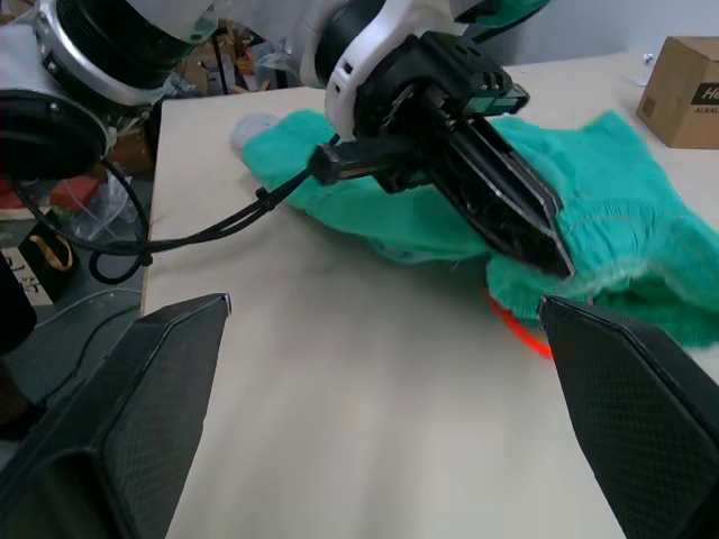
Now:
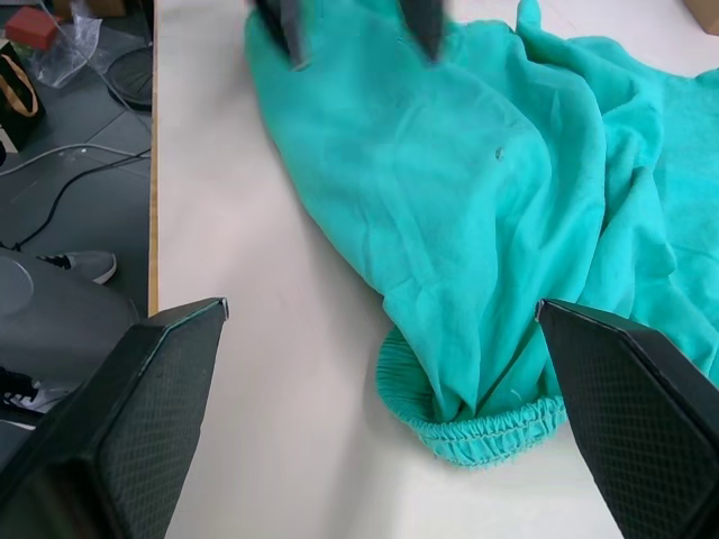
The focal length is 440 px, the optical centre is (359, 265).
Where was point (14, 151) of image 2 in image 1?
[49, 303]
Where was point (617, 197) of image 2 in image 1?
moved
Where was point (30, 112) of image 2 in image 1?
[66, 267]
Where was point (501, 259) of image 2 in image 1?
moved
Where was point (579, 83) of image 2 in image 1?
hidden
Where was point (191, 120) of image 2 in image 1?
hidden
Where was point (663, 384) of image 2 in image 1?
on the gripper
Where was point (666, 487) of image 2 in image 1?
on the gripper
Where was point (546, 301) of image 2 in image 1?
on the gripper
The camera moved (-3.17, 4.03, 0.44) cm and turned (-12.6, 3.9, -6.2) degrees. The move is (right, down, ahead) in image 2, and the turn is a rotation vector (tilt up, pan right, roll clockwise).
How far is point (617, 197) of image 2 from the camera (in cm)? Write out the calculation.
In image 1: it moved, so can't triangulate
Depth ~ 20.0 cm
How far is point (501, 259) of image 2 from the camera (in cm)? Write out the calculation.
In image 1: it moved, so can't triangulate
Depth ~ 17.2 cm
